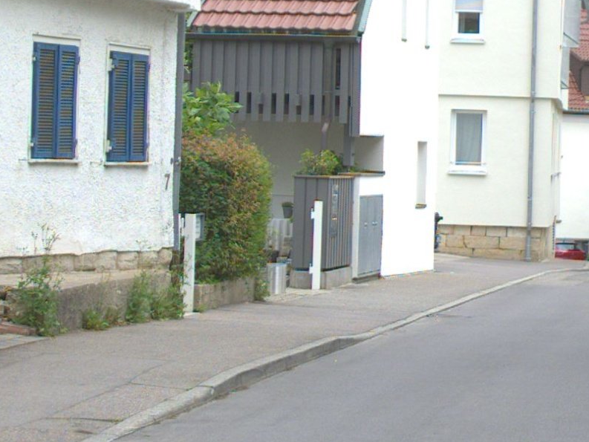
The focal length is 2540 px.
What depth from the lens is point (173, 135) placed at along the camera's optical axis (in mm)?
25724

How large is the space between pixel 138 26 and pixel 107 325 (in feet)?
11.7

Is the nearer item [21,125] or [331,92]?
[21,125]

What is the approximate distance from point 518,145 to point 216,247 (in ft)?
102

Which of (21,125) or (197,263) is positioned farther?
(197,263)

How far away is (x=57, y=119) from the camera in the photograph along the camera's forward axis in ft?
76.8

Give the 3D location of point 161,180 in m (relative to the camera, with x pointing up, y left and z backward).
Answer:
(0.41, 1.33, -25.54)

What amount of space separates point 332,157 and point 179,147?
459 inches

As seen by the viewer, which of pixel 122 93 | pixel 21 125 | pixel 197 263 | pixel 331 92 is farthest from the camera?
pixel 331 92

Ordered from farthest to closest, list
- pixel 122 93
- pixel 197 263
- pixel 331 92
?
pixel 331 92
pixel 197 263
pixel 122 93

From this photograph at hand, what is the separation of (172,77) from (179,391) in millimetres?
8404

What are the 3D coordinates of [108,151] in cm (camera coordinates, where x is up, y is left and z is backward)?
(66, 178, -2437)

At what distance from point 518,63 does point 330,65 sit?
66.6ft

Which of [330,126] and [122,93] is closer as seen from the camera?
[122,93]

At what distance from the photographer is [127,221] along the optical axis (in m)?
24.8

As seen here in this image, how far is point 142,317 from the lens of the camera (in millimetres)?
23616

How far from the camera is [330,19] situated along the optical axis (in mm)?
39032

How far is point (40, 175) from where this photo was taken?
23.1 metres

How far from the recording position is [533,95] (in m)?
58.6

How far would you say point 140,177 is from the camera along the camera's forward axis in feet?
82.2

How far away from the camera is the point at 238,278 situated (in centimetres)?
2922

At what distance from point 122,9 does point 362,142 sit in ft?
54.8

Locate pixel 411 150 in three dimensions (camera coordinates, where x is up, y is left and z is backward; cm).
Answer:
(113, -188, -4095)
